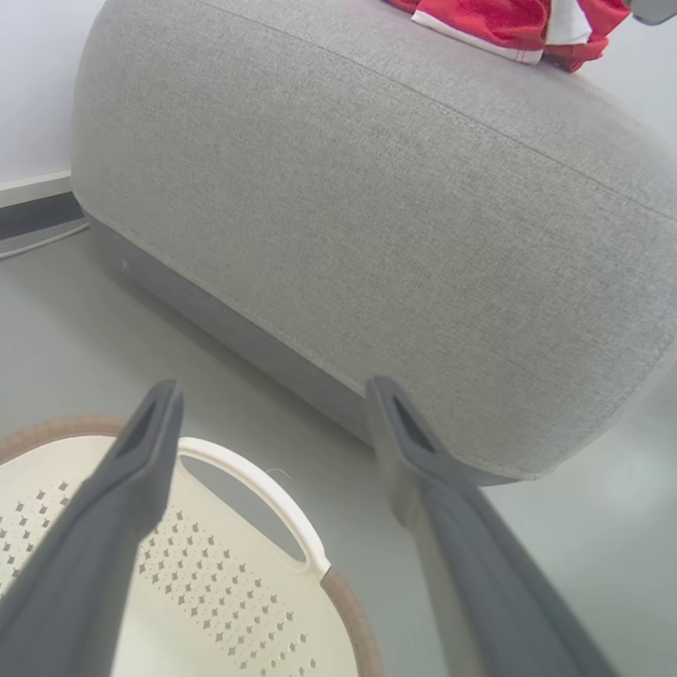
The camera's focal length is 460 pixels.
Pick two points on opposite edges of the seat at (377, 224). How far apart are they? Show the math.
Physical size ≈ 31.5 cm
Edge pixels: (307, 401), (451, 39)
Size in the image = √((451 - 307)² + (401 - 39)²) = 390 px
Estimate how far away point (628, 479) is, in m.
0.598
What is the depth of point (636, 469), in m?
0.616
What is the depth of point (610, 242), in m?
0.272
